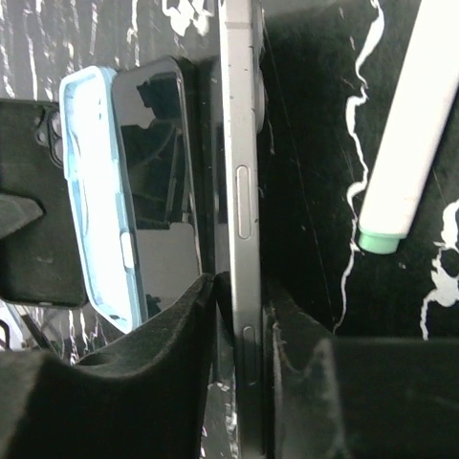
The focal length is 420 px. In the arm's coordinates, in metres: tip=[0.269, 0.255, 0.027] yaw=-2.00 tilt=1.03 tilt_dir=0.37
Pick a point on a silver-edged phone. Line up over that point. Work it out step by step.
Silver-edged phone: pixel (242, 143)
Spot straight below the gripper: (262, 275)
Offset right in the image ≈ 0.029 m, ignoring height (the point only appears left of the landing spot because of the viewpoint)
Offset up in the image ≈ 0.050 m
Image right, in the arm's axes = (cos(yaw), sin(yaw)) = (cos(-2.00), sin(-2.00)) = (-0.416, -0.909)
Image up, in the arm's axes = (-sin(yaw), cos(yaw)) = (0.909, -0.416)
Move = offset right × image right + offset up × image up = 0.029 × (-0.416, -0.909) + 0.050 × (0.909, -0.416) = (0.033, -0.047) m
Goal = tip + move = (0.269, 0.255) + (0.033, -0.047) = (0.302, 0.208) m
Distance to move = √(0.033² + (-0.047)²) = 0.057 m
Lined up to begin with (within 0.02 m)? 0.057 ≥ 0.02, so no
